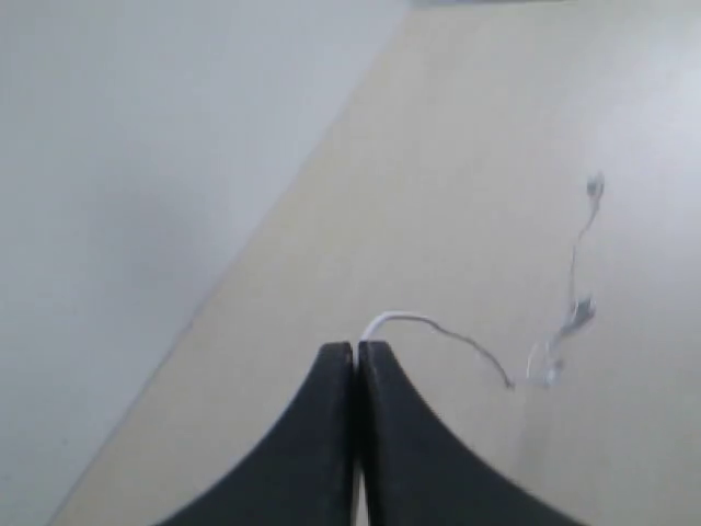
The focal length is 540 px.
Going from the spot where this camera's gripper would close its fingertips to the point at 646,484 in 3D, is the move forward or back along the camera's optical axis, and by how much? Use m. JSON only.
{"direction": "forward", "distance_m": 0.264}

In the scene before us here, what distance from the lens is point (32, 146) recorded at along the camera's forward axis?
43.5 cm

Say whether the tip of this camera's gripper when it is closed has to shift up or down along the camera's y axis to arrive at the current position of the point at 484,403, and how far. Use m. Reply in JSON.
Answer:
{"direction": "down", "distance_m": 0.108}

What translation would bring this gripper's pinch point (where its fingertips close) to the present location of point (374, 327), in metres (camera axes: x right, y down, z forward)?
(0.024, 0.056, 0.413)

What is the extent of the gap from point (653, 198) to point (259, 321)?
0.429m

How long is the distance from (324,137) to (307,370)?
1.190 feet

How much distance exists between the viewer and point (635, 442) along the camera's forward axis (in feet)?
1.323

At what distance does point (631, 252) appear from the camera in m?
0.508

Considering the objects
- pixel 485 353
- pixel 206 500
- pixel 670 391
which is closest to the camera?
pixel 206 500

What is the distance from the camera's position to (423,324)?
1.740 feet

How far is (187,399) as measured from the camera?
565mm

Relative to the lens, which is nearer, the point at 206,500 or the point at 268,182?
the point at 206,500

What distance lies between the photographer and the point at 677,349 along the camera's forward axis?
438mm

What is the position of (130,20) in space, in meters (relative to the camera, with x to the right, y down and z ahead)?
(-0.194, -0.195, 0.487)

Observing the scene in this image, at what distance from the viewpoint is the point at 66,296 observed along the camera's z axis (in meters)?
0.486

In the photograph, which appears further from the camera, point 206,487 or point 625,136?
point 625,136

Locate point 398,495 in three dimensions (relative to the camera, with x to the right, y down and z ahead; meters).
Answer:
(0.006, 0.030, 0.063)

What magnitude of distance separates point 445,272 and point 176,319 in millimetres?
302

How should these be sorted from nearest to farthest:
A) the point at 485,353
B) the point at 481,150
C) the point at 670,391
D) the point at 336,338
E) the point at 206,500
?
the point at 206,500 → the point at 670,391 → the point at 485,353 → the point at 336,338 → the point at 481,150

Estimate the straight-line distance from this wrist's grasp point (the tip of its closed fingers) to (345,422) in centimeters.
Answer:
3.2

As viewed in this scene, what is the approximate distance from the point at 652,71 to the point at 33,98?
665mm

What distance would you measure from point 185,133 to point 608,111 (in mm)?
484

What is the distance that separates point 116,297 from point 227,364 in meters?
0.133

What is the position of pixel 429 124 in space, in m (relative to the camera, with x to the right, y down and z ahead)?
(0.112, -0.156, 0.740)

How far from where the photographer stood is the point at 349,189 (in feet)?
2.313

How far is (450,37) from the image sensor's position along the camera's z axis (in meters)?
0.872

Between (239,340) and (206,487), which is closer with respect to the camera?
(206,487)
